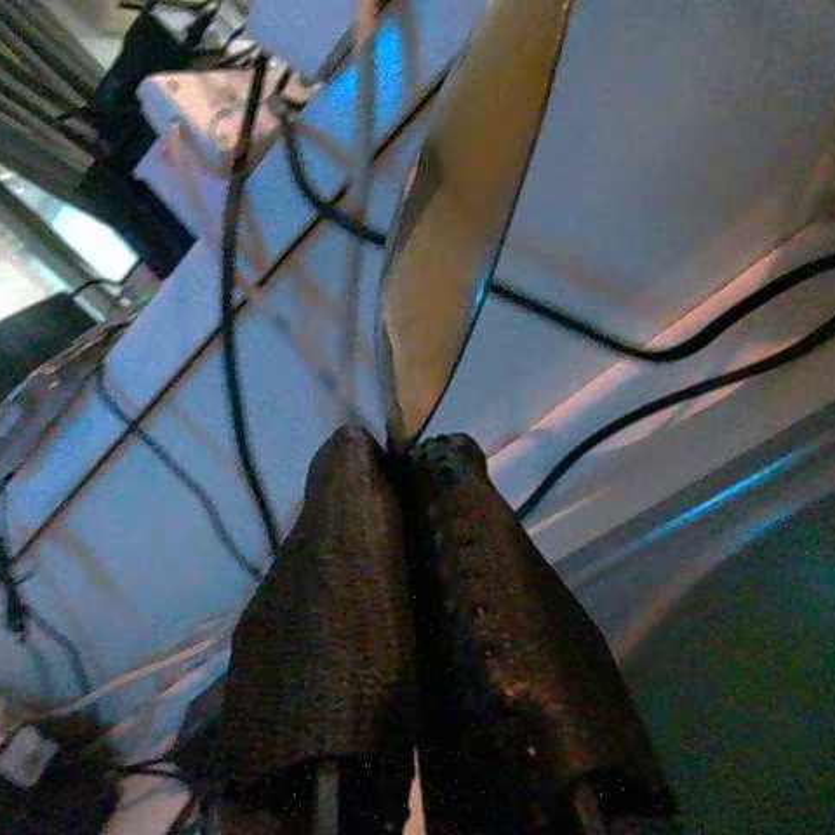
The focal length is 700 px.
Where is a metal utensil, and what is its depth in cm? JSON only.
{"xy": [458, 209], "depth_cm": 9.0}
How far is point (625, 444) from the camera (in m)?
0.345
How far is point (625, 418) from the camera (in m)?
0.343
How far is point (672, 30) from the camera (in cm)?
27.1
